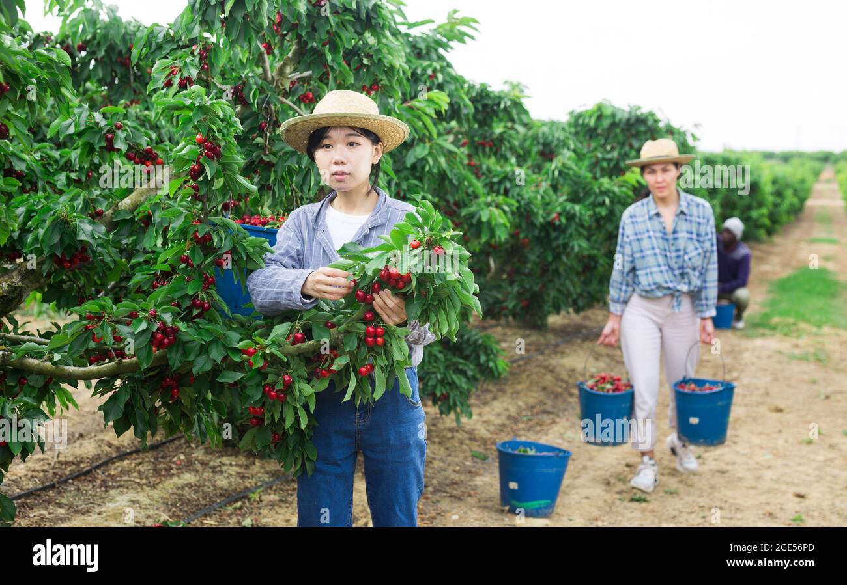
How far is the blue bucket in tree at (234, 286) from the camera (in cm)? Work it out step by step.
Opposite edges: (261, 226), (232, 314)
Physical size: about 35.0 cm
Size in the image = sqrt((261 - 232)^2 + (314 - 226)^2) = 93 px
Focal length: about 810 px
Depth = focal length * physical size / size in the image = 810 * 35.0 / 93 = 304.8 cm
